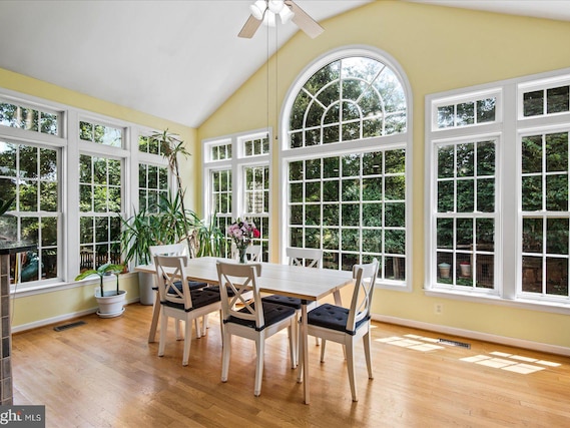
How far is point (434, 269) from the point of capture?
351 centimetres

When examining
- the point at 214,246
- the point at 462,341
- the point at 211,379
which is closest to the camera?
the point at 211,379

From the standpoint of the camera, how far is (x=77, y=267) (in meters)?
4.12

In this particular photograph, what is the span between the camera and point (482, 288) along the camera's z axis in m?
3.30

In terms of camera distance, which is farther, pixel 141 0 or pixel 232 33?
pixel 232 33

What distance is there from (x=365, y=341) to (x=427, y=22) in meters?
3.54

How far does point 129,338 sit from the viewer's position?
3.42 metres

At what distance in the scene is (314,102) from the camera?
4444mm

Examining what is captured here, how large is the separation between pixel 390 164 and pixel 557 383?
260cm

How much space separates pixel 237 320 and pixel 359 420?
1132 mm

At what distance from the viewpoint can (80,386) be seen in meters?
2.49

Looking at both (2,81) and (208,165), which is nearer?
(2,81)

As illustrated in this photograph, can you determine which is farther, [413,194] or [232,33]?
[232,33]

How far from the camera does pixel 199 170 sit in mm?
5698

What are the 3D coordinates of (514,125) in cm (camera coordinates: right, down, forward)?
(236, -91, 304)

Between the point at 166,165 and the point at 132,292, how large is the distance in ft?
6.87

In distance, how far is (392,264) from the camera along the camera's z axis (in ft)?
12.5

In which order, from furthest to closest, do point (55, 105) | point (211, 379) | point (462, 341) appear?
point (55, 105), point (462, 341), point (211, 379)

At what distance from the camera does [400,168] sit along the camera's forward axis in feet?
12.3

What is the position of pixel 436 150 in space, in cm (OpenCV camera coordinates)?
(177, -74, 349)

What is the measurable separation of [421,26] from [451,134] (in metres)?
1.34

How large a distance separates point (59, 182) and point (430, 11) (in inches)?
196

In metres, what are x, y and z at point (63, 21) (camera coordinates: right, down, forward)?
(-2.33, -2.03, 3.31)
